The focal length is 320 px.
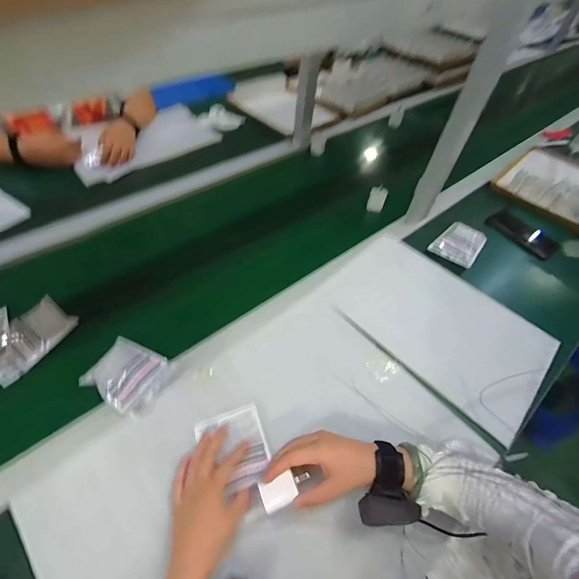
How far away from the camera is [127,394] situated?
1.632ft

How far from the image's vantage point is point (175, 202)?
2.658 ft

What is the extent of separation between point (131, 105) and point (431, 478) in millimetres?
1283

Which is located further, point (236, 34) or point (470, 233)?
point (236, 34)

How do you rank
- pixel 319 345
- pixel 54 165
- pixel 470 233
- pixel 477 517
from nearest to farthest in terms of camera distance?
pixel 477 517 < pixel 319 345 < pixel 470 233 < pixel 54 165

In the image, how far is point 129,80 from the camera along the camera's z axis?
1023mm

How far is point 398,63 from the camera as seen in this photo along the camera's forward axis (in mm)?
1357

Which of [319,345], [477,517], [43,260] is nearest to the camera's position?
[477,517]

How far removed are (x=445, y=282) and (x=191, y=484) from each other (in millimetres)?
600

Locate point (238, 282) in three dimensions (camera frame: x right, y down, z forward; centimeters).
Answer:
(-13.7, -2.0, 85.9)

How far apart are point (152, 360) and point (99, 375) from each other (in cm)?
7.8

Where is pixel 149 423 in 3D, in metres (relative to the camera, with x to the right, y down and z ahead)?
(-0.208, 0.198, 0.471)

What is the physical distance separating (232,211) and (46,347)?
497 millimetres

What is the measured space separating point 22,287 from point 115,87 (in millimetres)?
759

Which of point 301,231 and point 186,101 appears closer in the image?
point 301,231

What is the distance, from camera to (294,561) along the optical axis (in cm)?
39.4

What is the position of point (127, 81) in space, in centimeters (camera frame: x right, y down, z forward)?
(-52.1, -66.7, 102.2)

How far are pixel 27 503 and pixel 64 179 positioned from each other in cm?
77.2

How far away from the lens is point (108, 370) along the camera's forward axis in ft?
1.654

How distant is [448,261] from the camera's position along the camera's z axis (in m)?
0.709

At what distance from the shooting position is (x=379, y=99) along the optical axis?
123.9 centimetres

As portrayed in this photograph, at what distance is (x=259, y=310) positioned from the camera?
625 mm

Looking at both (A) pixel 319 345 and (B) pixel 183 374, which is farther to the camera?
(A) pixel 319 345
